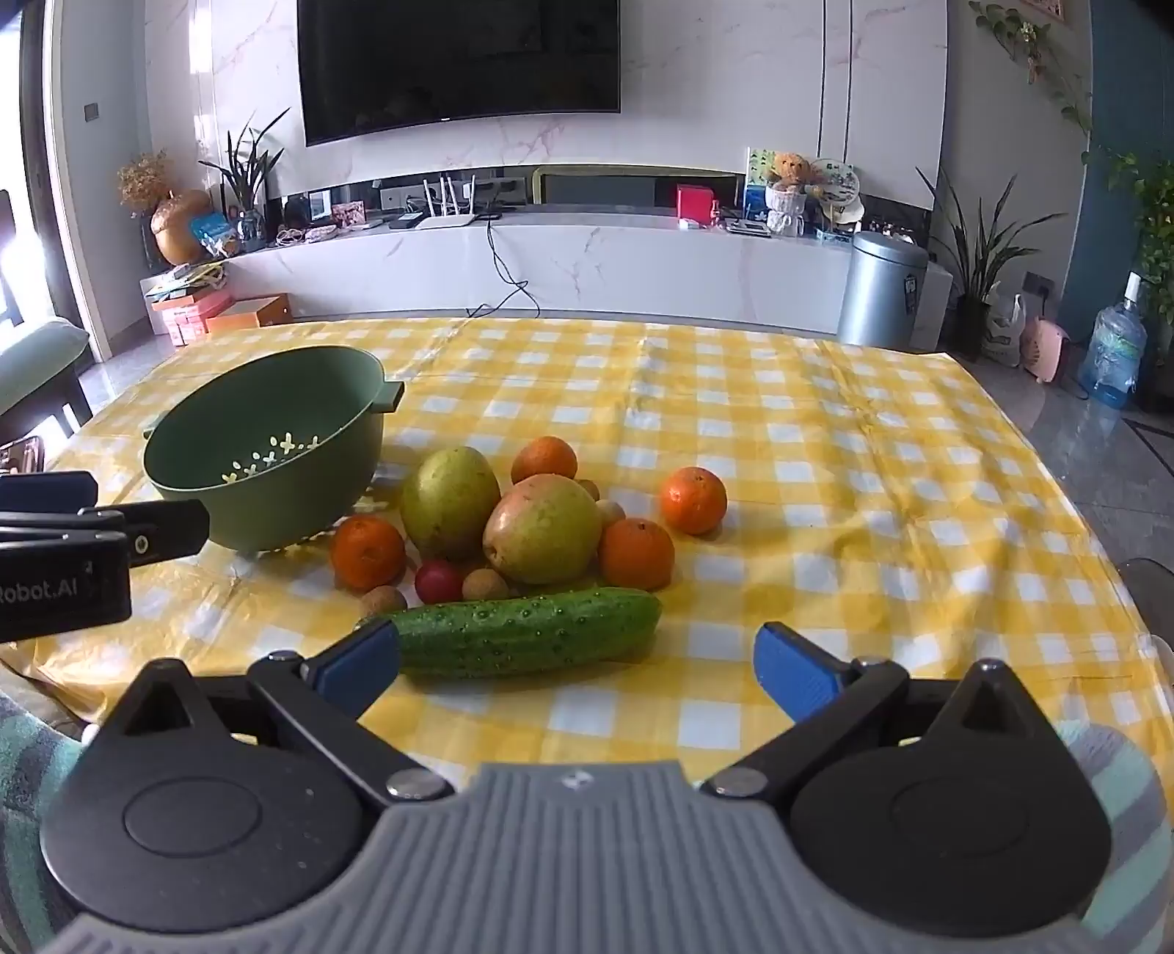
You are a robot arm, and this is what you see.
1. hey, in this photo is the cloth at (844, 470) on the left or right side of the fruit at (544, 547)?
right
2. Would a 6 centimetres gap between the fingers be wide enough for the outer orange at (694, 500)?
yes
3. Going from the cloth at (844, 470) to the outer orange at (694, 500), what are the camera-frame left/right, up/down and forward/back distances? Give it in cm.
14.3 centimetres to the left; 2.3 centimetres down; 6.9 centimetres back
